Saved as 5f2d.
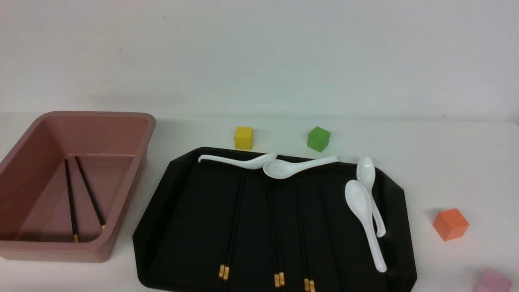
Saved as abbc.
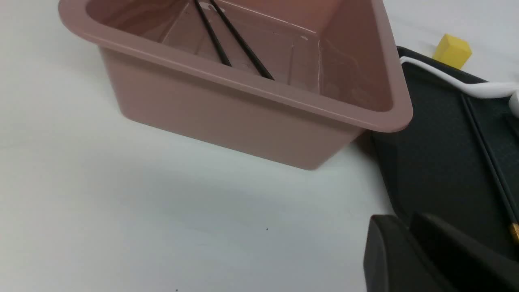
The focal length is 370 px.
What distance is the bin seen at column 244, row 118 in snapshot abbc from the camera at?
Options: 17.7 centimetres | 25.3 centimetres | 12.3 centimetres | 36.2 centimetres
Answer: 25.3 centimetres
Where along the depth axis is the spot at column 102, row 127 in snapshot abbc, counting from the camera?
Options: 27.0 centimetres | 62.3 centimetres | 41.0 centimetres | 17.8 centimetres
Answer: 27.0 centimetres
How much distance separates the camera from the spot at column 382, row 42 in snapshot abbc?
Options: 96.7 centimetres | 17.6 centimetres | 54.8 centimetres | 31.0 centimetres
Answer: 31.0 centimetres
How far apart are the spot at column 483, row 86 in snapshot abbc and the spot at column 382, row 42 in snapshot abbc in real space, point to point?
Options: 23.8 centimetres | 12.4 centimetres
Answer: 23.8 centimetres
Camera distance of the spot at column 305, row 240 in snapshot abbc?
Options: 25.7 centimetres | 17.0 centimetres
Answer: 25.7 centimetres
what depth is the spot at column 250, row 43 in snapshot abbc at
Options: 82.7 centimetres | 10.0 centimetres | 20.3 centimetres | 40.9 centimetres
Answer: 40.9 centimetres
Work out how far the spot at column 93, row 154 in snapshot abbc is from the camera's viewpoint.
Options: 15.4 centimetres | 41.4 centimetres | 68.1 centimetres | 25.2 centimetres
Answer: 25.2 centimetres
